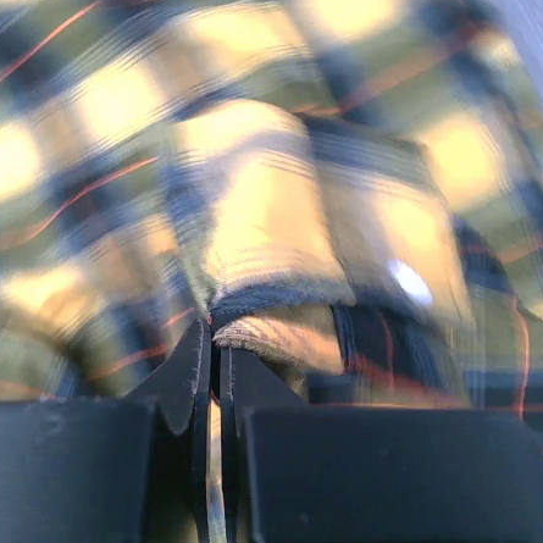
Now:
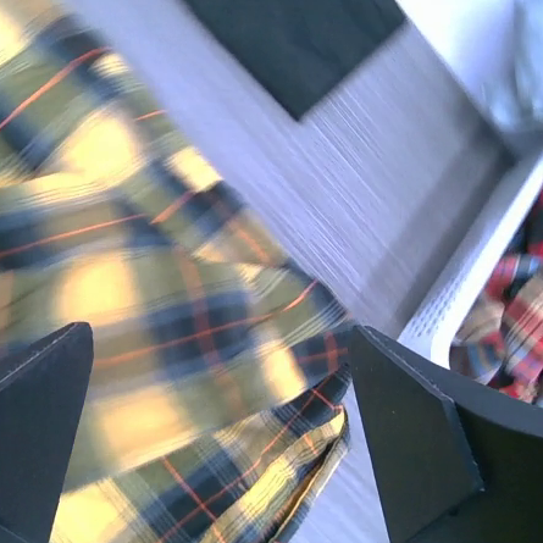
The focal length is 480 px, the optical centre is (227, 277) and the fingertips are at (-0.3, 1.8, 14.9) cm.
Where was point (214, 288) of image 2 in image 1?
out of view
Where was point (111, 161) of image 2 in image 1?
[461, 172]
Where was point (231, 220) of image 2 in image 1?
out of view
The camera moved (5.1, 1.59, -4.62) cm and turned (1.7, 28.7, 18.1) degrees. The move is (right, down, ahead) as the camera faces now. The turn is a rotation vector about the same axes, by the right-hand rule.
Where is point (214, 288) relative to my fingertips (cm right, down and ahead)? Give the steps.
Match in image 1: out of view, so can't triangulate
Estimated depth ≈ 35.9 cm
Right of the camera = (x - centre x) · depth / focal length = (214 - 227) · 35.9 / 480 = -1.0 cm
Down from the camera = (y - centre y) · depth / focal length = (288 - 277) · 35.9 / 480 = 0.8 cm
From the fingertips = (right, down, depth) - fingertips = (-1.0, 0.8, 35.9) - (-0.3, 1.8, 14.9) = (-0.7, -1.0, 21.0) cm
Between the fingers? no
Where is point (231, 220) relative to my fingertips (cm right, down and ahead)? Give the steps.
Match in image 1: out of view, so can't triangulate
Estimated depth ≈ 39.4 cm
Right of the camera = (x - centre x) · depth / focal length = (231 - 227) · 39.4 / 480 = 0.3 cm
Down from the camera = (y - centre y) · depth / focal length = (220 - 277) · 39.4 / 480 = -4.7 cm
From the fingertips = (right, down, depth) - fingertips = (0.3, -4.7, 39.4) - (-0.3, 1.8, 14.9) = (0.6, -6.5, 24.5) cm
Between the fingers? no
